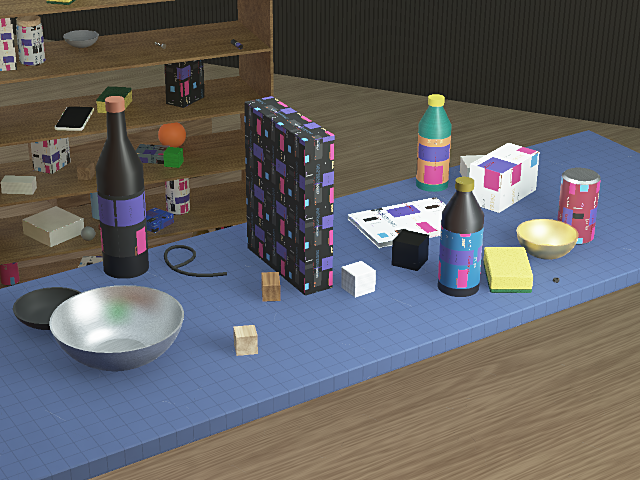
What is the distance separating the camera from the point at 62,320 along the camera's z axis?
1912 millimetres

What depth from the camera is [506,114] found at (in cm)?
493.6

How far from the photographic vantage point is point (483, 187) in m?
2.359

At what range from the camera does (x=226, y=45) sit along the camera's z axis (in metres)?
3.510

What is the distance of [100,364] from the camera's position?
1.820 meters

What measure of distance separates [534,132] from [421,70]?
561mm

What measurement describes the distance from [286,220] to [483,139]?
2741mm

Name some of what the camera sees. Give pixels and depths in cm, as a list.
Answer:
- bowl (41,305): 202.8 cm
- cube (358,279): 206.0 cm

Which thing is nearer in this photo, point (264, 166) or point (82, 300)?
point (82, 300)

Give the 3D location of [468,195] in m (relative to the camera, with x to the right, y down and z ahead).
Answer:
(0.233, -0.070, 2.018)

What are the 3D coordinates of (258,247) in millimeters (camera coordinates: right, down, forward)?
(-105, 13, 2185)

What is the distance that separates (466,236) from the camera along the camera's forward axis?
202.7 cm

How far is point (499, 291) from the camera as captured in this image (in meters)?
2.088

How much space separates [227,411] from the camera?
178.4 cm

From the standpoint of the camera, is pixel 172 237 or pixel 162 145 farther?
pixel 172 237

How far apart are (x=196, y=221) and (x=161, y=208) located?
0.455 feet

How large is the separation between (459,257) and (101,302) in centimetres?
56.6

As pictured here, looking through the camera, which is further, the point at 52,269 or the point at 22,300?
the point at 52,269
